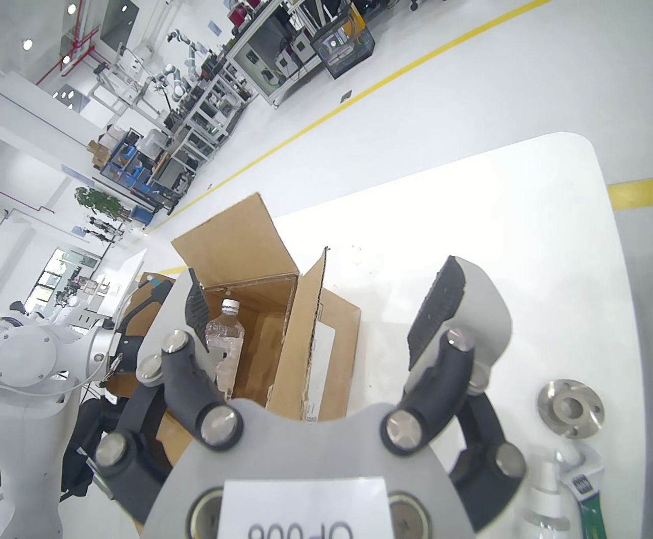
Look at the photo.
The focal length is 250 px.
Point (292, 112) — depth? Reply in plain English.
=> 297.6 centimeters.
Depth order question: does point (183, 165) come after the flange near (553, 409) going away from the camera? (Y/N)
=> Y
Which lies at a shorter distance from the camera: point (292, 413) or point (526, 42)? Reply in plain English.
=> The nearer one is point (292, 413).
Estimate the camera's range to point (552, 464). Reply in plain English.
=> The camera is 20.6 centimeters from point (552, 464).
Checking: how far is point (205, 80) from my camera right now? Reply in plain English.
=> Estimated at 457.5 centimeters.
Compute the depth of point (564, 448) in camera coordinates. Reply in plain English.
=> Approximately 20.5 centimeters.
